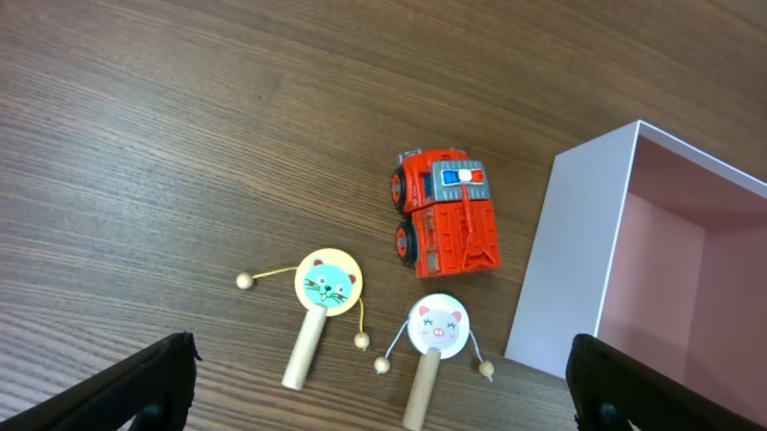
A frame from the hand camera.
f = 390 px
Q: If I tell a helper to swap the pink pig disc with the handle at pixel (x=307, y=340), in which direction would they carry the pink pig disc across the image, left or right?
A: Left
Q: To check whether a tray fits between them, you run a ruler from the handle toward the red toy car. Which way in the picture does it point, right or left?
A: Right
Q: Seen from the camera, to align the gripper with the pink pig disc, should I move the pink pig disc right or left?
A: Left
